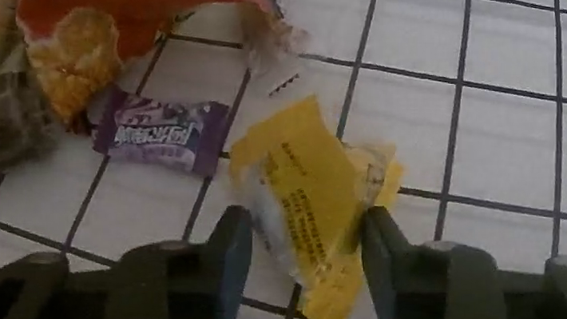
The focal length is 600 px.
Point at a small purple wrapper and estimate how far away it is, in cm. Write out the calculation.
Position in the image: (160, 135)
Edge pixels: (153, 164), (166, 101)
Span in the image = √((166 − 153)² + (164 − 101)²) = 64 px
Physical span ≈ 2.2 cm
Distance = focal length × physical span ÷ span in the image = 600 × 2.2 ÷ 64 = 20.6 cm
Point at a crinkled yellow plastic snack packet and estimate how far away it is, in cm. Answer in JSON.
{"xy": [313, 199], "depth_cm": 12.8}
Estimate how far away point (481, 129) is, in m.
0.198
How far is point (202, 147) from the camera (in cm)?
19.5
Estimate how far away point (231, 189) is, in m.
0.188
